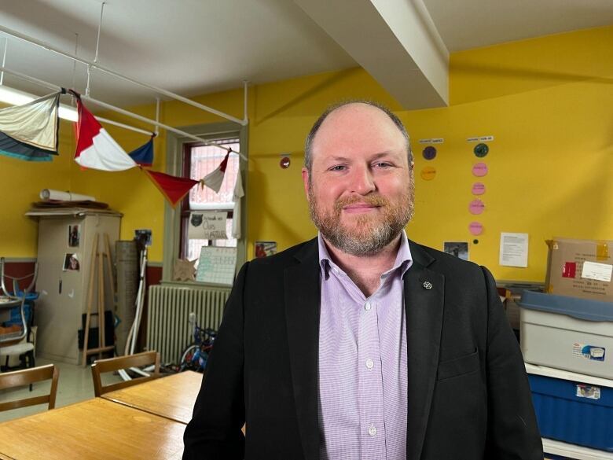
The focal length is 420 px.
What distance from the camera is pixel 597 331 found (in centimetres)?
231

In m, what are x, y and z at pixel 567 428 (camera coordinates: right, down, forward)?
(1.51, 1.14, 2.45)

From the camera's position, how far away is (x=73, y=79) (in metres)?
4.46

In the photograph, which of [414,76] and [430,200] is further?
[430,200]

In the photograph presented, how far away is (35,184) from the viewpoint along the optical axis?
547cm

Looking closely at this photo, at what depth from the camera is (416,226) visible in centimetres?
372

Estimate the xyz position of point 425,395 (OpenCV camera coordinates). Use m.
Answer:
(0.26, 0.36, 0.94)

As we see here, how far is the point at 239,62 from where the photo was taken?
3.98 meters

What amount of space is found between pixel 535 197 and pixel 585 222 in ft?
1.24

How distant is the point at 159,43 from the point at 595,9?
3.30 meters

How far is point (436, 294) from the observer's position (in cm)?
105

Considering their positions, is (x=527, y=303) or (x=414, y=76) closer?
(x=527, y=303)

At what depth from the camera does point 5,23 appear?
346 centimetres

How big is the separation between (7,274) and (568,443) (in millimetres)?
5885

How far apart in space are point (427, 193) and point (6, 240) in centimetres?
495

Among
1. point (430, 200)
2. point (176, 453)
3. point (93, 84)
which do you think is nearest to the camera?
point (176, 453)

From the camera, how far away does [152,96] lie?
16.5 ft

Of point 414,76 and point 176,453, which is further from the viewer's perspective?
point 414,76

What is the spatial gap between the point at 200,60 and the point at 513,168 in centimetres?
292

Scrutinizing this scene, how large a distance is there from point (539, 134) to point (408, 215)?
2771 millimetres

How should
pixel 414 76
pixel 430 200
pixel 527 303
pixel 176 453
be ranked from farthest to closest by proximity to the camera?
pixel 430 200
pixel 414 76
pixel 527 303
pixel 176 453

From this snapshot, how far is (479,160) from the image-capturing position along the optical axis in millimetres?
3496

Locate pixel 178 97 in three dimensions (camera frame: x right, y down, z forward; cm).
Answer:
(-103, -106, 341)
